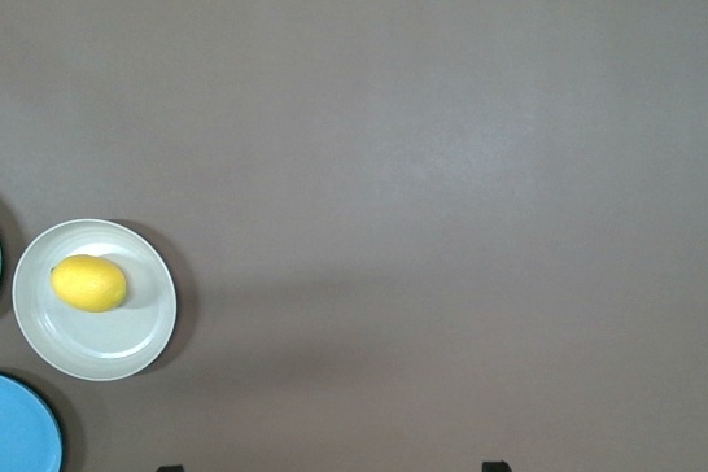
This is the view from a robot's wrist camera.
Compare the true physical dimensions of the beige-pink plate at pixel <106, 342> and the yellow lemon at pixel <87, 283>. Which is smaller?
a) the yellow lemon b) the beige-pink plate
a
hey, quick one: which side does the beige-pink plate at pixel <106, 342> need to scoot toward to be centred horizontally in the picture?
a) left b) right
b
